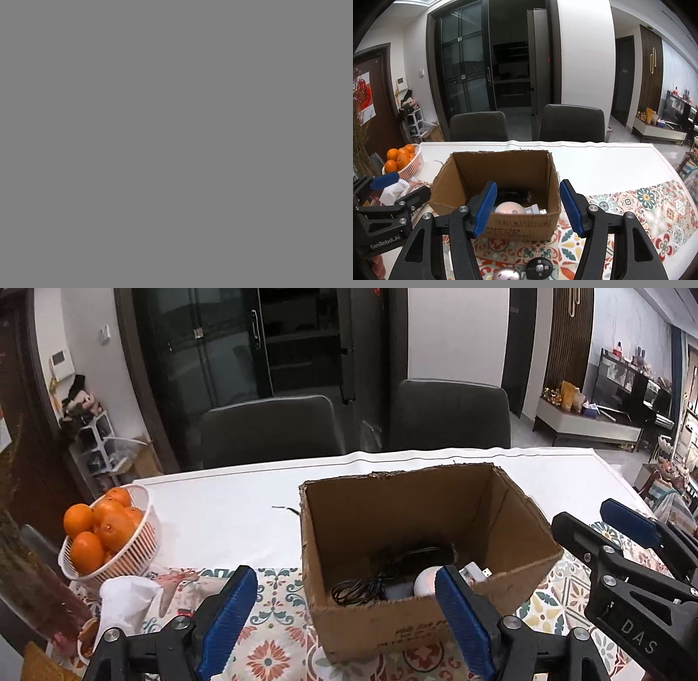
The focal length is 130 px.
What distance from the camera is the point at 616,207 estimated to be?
0.929 feet

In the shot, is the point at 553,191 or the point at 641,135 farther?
the point at 641,135

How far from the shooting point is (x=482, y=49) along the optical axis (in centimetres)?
107.8

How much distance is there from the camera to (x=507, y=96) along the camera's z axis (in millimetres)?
3065

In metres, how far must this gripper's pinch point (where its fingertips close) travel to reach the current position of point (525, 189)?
0.224

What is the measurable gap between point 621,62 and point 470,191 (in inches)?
142.92

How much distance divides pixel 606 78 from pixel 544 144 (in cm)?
111.0

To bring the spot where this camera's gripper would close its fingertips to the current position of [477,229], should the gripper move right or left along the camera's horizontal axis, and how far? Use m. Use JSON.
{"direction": "left", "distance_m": 0.032}

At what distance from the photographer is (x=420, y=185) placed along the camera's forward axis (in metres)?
0.309

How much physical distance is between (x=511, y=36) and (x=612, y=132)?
9.968 ft

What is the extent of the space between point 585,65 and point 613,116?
244.7 cm

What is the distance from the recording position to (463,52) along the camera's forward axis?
3.572ft

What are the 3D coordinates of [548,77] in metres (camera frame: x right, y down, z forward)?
(0.228, -0.786, 1.307)

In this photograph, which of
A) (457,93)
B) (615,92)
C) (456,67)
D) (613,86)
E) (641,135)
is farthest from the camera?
(615,92)

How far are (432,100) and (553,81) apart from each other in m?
1.514

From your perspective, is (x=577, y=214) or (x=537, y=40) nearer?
(x=577, y=214)

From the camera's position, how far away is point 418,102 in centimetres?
131.8

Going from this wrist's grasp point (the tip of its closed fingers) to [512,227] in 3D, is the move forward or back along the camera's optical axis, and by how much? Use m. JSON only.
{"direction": "forward", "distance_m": 0.053}

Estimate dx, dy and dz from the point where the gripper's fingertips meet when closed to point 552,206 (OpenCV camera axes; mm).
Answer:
(45, 73, 99)

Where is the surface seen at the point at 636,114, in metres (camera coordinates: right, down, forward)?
(2.100, -0.661, 1.869)

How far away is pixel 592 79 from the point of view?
1075 millimetres

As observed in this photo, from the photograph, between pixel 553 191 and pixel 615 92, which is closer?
pixel 553 191

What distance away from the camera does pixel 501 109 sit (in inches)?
126.62

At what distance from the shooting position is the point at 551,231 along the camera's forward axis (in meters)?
0.193

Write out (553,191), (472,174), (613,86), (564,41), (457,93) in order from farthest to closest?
(457,93) → (613,86) → (564,41) → (472,174) → (553,191)

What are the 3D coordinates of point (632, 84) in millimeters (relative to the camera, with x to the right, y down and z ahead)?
(2152, -1296, 1836)

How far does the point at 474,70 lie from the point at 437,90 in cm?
58.0
